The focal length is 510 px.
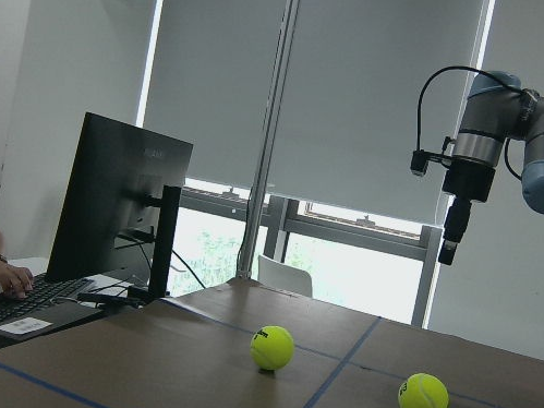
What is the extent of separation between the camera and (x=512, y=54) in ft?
7.227

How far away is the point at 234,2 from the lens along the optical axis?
2.787m

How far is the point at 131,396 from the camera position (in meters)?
0.630

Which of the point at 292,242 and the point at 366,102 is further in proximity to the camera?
the point at 292,242

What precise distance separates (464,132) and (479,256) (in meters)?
1.618

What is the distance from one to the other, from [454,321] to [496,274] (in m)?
0.284

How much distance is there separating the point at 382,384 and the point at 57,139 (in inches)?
79.66

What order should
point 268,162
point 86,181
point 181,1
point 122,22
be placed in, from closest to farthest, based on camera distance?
point 86,181
point 268,162
point 122,22
point 181,1

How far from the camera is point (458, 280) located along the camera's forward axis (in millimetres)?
2240

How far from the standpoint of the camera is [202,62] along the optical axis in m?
2.852

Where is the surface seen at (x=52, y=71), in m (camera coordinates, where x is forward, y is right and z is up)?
(2.277, -0.955, 0.579)

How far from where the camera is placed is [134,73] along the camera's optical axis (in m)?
2.811

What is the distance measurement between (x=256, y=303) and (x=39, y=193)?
1555mm

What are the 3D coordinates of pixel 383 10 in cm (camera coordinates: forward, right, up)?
(245.7, 54.3, 94.6)

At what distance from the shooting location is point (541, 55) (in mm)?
2164

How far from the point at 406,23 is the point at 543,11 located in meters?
0.603

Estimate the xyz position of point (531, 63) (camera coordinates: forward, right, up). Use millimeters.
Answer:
(2176, 1144, 619)

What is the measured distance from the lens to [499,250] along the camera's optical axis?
2.184m

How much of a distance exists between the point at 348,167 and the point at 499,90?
1791 millimetres

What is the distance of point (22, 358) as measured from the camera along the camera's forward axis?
0.683m

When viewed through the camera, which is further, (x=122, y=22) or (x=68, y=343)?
(x=122, y=22)

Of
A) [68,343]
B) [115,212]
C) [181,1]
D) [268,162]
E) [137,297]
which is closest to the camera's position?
[68,343]
